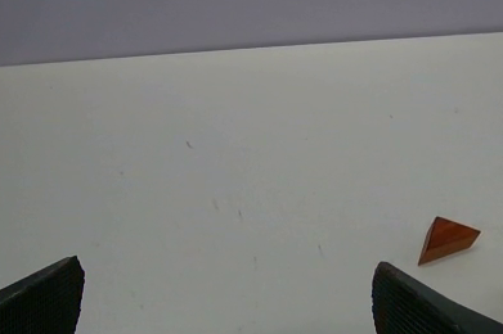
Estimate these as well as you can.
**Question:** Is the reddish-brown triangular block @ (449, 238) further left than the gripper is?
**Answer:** no

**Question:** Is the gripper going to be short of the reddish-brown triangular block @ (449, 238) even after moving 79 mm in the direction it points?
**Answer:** yes

